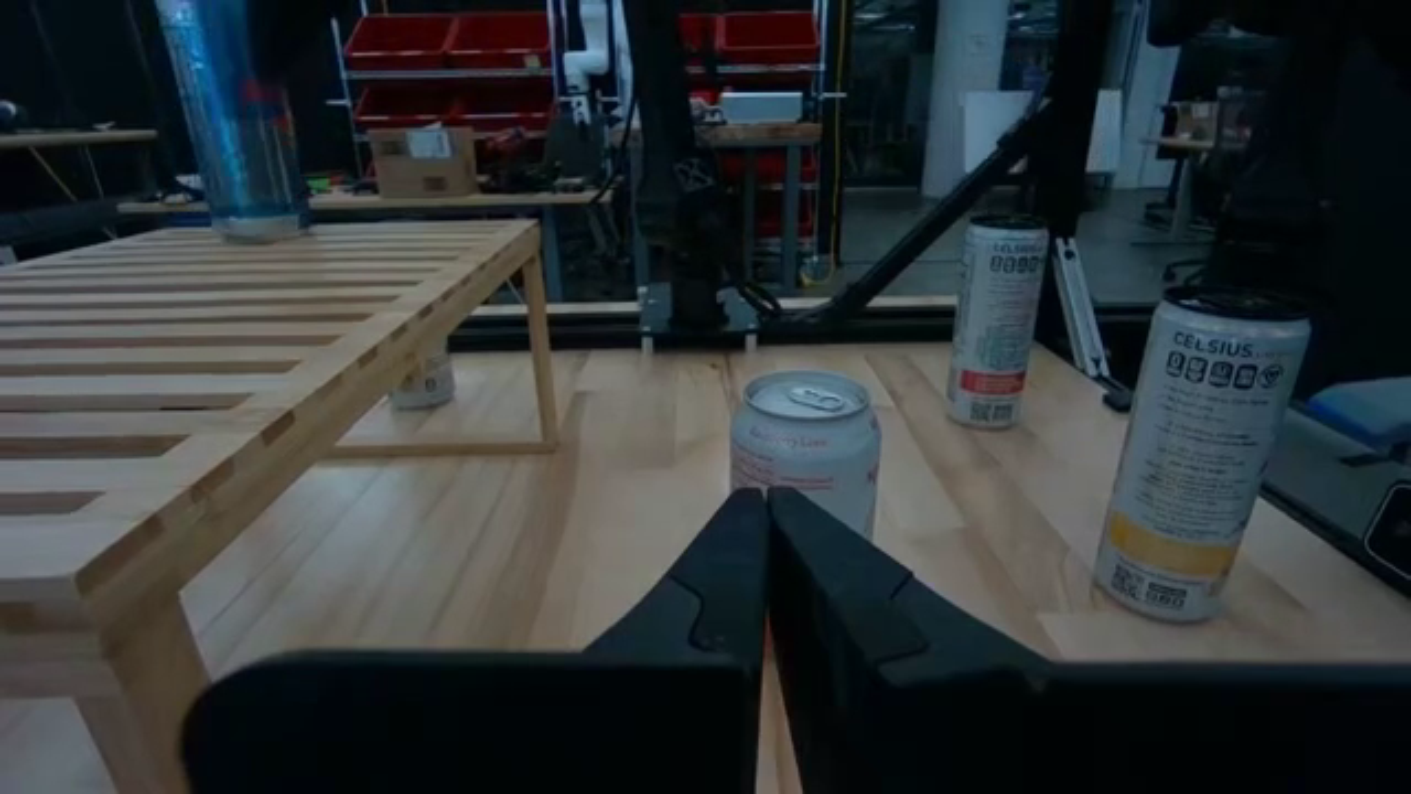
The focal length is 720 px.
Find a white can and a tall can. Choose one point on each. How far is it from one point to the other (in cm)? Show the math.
White can: at (805, 433), depth ~ 28.5 cm
Tall can: at (1226, 342), depth ~ 29.3 cm
Difference in the image plane ~ 18.0 cm
Depth difference = 29.3 - 28.5 = 0.8 cm
Straight-line distance = sqrt(difference in the image plane**2 + depth difference**2) = sqrt(18.0**2 + 0.8**2) = 18.0 cm
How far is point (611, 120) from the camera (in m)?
2.88
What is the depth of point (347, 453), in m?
0.54
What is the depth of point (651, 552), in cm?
41.5
